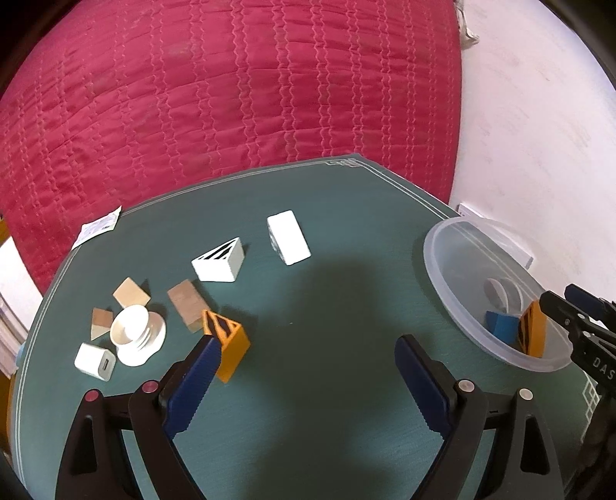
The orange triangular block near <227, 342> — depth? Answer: Its depth is about 15.8 centimeters.
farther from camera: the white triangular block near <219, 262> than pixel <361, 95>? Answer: no
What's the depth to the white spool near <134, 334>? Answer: About 16.9 centimeters from the camera.
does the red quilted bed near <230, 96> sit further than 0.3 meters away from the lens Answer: yes
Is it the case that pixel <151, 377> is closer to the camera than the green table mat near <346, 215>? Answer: yes
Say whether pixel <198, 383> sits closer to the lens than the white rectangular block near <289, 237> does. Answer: yes
